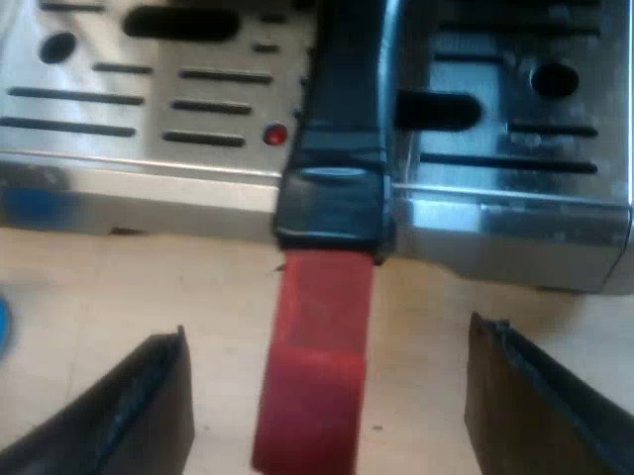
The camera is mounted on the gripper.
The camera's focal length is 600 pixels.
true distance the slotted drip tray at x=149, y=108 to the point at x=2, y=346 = 14cm
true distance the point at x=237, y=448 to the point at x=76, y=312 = 11cm
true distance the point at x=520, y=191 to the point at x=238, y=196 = 11cm
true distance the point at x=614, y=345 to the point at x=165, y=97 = 23cm
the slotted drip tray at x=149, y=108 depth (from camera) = 27cm
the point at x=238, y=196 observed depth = 25cm
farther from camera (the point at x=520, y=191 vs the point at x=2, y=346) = The point at x=2, y=346
